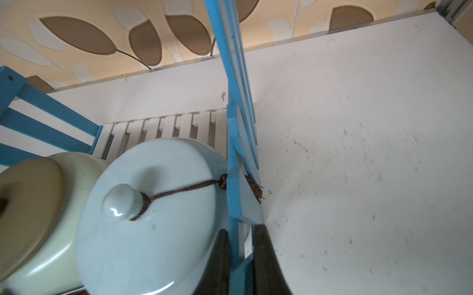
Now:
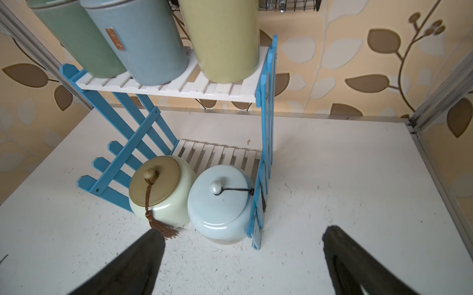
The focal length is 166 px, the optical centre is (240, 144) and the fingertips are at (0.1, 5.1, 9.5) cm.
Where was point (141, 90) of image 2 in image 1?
out of view
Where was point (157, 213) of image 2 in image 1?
[28, 287]
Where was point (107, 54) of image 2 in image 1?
out of view
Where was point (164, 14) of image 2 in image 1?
out of view
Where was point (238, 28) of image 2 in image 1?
out of view
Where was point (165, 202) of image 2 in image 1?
[40, 259]
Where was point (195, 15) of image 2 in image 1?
out of view
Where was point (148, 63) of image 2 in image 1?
out of view
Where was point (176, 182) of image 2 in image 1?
[55, 208]
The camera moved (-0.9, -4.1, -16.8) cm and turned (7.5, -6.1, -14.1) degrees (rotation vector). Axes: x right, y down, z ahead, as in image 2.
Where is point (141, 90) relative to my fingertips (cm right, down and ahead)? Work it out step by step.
In image 1: out of view, so can't triangulate
Estimated depth ≈ 22.2 cm
Right of the camera ≈ -13.3 cm
Down from the camera ≈ -6.7 cm
From the fingertips = (right, down, depth) - fingertips = (-13.3, -6.7, 22.2) - (0.1, 5.1, 9.5) = (-13.4, -11.8, 12.7) cm
If I closed now, would that point be between the fingertips? no
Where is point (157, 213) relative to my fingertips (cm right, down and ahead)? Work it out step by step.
In image 1: (28, 287)
Lens distortion: small
Without the rotation = (28, 287) rotated by (-7.5, 6.1, 14.1) degrees = (23, 251)
Disparity in x = 23 - 157 = -134 px
Pixels from centre = 23 - 240 = -217 px
Depth = (focal length * move right - pixels from centre * move ahead) / disparity = (166 * (-0.9) - (-217) * (-16.8)) / (-134) = (-149.4 - 3645.6) / (-134) = -3795 / (-134) = 28.3 cm
Right of the camera ≈ -14.2 cm
Down from the camera ≈ 11.1 cm
From the fingertips = (right, down, depth) - fingertips = (-14.2, 11.1, 28.3) - (0.1, 5.1, 9.5) = (-14.3, 6.0, 18.8) cm
If I closed now, would that point be between the fingertips? no
